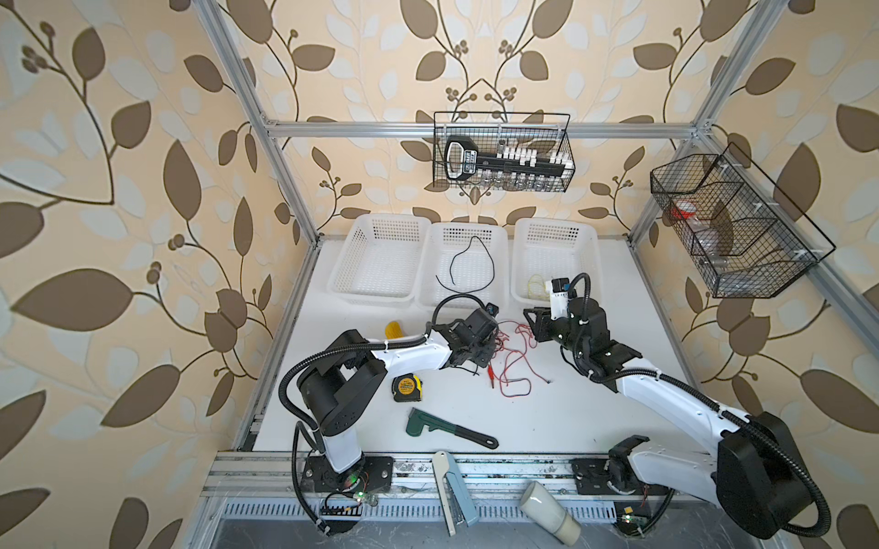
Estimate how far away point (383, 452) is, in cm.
79.2
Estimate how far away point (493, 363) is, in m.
0.91
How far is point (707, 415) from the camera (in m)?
0.46
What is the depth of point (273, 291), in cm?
101.6
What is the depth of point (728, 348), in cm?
84.5
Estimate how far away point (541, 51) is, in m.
0.80
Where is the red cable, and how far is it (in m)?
(523, 353), 0.938 m
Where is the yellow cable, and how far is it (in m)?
(528, 282), 1.080 m
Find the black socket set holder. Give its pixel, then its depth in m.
(463, 162), 0.861 m
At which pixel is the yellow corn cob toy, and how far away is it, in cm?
(393, 329), 94.7 cm
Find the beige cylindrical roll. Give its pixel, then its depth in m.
(537, 503), 0.675 m
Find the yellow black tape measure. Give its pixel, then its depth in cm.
(406, 387), 85.4 cm
